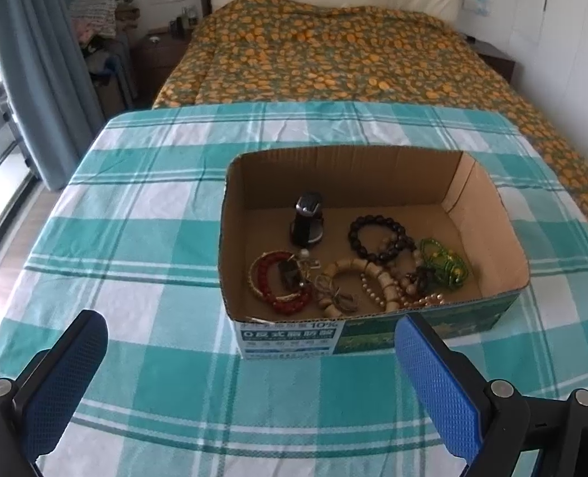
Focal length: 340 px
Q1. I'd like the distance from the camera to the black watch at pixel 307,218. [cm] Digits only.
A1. 35.3

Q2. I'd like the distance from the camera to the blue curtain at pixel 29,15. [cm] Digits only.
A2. 95.1

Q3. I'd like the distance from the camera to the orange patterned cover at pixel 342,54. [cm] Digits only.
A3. 158.4

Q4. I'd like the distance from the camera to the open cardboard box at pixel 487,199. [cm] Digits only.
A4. 35.6

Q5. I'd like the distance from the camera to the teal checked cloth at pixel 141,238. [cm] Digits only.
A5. 40.3

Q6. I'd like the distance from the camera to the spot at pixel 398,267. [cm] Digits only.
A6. 38.3

